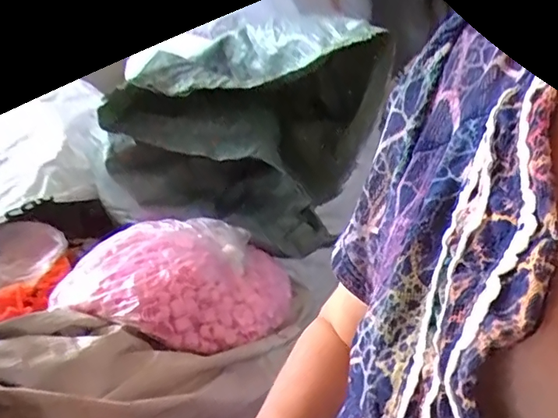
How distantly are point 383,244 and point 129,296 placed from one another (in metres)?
0.377

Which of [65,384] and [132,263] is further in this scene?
[132,263]

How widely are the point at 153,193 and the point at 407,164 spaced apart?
63.5 centimetres

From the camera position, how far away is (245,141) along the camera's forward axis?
2.425ft

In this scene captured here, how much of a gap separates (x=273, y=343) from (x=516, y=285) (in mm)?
504

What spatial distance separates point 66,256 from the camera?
2.710 feet

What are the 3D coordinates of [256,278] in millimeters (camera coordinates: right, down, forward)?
(-31, 94, 683)

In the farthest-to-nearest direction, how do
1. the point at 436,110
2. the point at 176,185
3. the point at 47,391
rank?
the point at 176,185
the point at 47,391
the point at 436,110

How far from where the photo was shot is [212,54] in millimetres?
864

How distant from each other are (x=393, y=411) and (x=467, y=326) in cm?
6.0

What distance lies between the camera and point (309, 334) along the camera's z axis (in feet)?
1.389

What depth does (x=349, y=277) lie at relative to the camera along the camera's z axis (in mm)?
339

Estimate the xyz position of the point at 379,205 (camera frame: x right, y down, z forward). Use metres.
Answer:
(0.063, -0.002, 0.313)

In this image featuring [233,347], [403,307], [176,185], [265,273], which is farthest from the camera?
[176,185]

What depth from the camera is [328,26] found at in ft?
2.410

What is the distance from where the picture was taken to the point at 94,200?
1.110 metres

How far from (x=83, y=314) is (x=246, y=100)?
38.4cm

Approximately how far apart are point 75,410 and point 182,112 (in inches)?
15.13

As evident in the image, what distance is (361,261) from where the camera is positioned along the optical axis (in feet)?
1.084

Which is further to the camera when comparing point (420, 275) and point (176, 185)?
point (176, 185)

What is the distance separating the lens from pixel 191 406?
1.700 ft

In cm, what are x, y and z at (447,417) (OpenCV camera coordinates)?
(5.4, 6.7, 16.1)

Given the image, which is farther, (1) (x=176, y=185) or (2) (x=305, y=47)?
(1) (x=176, y=185)
